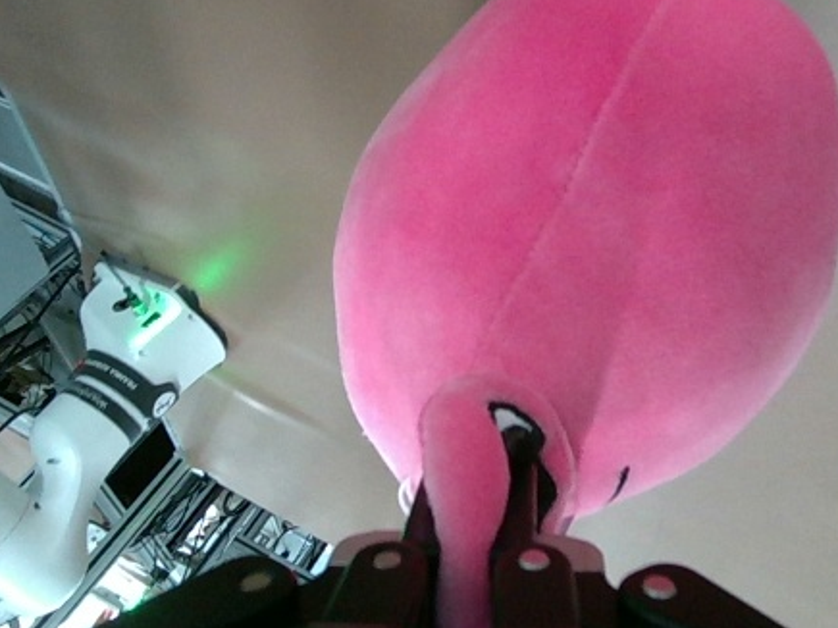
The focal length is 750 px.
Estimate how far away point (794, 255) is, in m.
0.185
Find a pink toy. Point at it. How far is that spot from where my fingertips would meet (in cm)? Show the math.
Where the fingertips would meet: at (478, 536), depth: about 16.4 cm
Pink toy: at (590, 226), depth: about 16.7 cm
Forward = object depth - fingertip depth = 16.7 - 16.4 = 0.3 cm
Right of the fingertips: about 2.5 cm
Down from the fingertips: about -6.9 cm
Total distance = sqrt(forward^2 + right^2 + down^2) = sqrt(0.3^2 + 2.5^2 + (-6.9)^2) = 7.3 cm
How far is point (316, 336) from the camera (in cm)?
93.4
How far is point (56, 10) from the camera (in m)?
0.690
